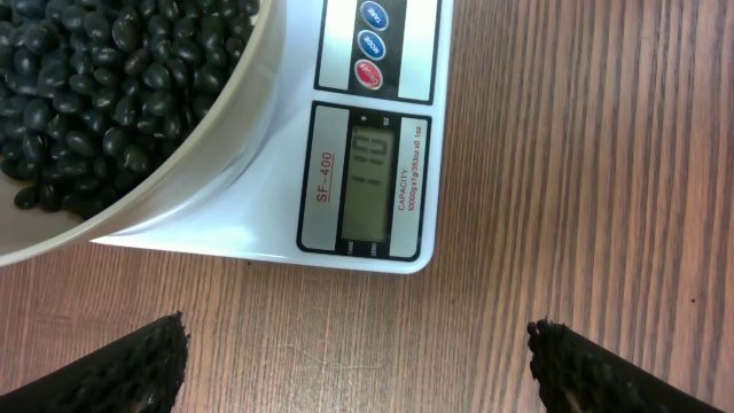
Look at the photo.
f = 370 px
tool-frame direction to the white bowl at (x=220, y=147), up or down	up
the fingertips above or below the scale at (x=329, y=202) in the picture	below
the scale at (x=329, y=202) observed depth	16.7 cm
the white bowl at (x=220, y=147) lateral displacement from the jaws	4.0 cm to the left
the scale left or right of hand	left
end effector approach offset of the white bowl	2.8 cm
